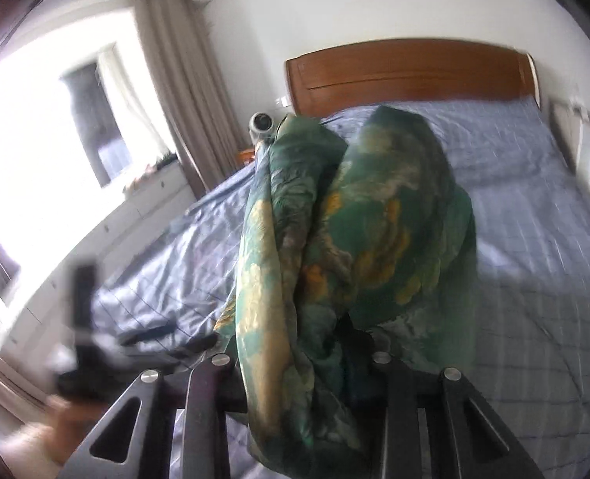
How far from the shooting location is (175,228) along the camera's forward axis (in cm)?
84.2

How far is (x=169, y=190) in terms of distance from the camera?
72.76 inches

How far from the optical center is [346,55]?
1.271 meters

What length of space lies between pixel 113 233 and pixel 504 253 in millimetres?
2136

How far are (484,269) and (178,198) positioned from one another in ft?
7.071

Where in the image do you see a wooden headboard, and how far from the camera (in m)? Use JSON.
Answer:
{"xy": [412, 73], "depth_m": 1.130}

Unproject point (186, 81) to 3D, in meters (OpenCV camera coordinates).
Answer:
(-0.944, -1.389, 1.589)

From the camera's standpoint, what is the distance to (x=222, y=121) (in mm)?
1997

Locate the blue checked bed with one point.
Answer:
(548, 217)

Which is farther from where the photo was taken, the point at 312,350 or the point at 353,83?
the point at 353,83

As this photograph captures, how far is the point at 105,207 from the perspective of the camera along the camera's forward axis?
1.534 metres

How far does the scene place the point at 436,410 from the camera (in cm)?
5.5

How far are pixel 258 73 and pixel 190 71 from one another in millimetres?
613

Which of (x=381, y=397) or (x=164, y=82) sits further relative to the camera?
(x=164, y=82)

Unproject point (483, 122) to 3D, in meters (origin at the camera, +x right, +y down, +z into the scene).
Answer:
(1.047, -0.675, 0.899)

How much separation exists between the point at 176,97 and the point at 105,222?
1171 mm

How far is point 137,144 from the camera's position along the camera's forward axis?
1904mm

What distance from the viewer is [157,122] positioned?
1.856m

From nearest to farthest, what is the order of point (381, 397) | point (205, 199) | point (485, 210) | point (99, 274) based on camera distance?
point (381, 397) → point (485, 210) → point (205, 199) → point (99, 274)
